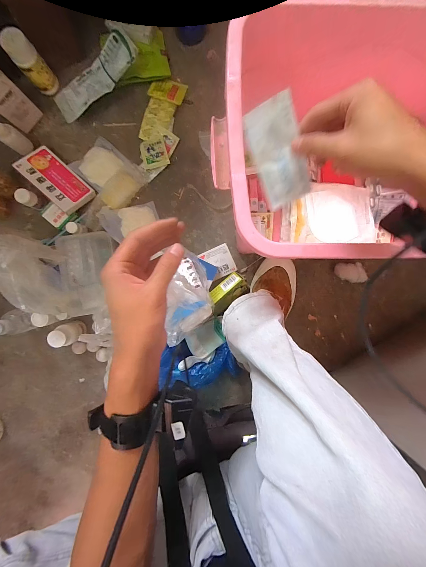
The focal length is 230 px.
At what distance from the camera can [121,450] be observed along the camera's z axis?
0.239m

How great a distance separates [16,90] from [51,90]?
3.56 inches

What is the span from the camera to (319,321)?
1.922 ft

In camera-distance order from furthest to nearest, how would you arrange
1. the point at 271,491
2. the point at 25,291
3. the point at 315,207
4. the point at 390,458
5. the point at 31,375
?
the point at 31,375 → the point at 315,207 → the point at 25,291 → the point at 271,491 → the point at 390,458

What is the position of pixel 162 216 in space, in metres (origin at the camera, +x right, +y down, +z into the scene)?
(-0.118, -0.159, 0.548)

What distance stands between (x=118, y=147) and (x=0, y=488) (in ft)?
2.837

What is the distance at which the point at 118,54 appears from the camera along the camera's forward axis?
1.577 ft

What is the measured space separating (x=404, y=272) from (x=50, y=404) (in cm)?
93.6

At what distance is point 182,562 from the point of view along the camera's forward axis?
333 millimetres

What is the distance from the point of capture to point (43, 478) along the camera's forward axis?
0.570 metres

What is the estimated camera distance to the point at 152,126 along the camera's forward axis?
52.8cm

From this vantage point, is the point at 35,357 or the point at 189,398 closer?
the point at 189,398

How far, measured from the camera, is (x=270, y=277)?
524mm

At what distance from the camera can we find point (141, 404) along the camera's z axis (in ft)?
0.776

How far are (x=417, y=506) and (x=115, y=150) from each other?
0.684 metres

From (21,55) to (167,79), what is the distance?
27.4 cm

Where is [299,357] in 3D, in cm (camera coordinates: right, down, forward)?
(11.7, 10.0, 31.5)

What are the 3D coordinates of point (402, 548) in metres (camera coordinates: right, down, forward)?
(0.107, 0.150, 0.131)

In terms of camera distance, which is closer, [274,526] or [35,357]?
[274,526]

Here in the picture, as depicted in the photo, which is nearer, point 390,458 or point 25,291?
point 390,458

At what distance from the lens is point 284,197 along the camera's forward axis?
30.2 centimetres

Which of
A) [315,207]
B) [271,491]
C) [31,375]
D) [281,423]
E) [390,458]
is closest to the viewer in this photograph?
[390,458]
